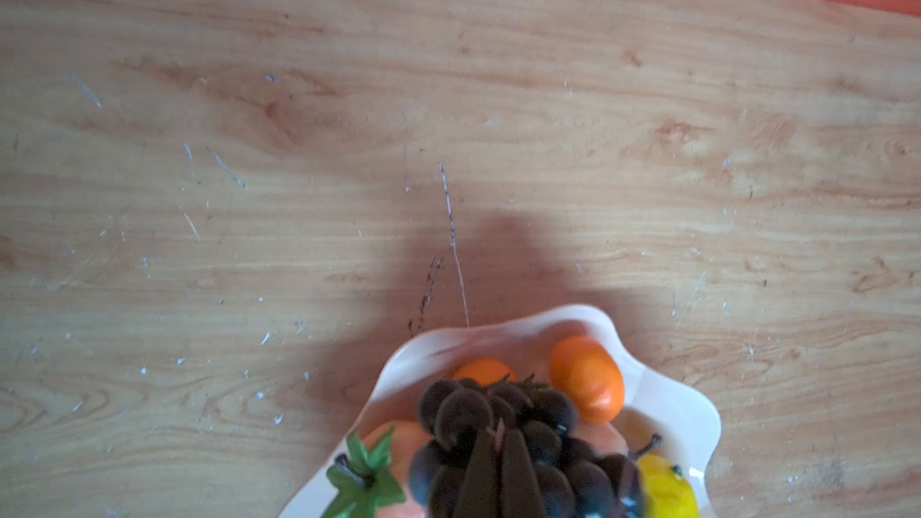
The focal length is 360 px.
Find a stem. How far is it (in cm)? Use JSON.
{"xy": [341, 461], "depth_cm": 16.5}
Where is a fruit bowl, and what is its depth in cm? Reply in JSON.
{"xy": [666, 408], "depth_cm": 21.9}
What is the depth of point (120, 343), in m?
0.206
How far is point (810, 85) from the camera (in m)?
0.357
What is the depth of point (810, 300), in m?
0.324
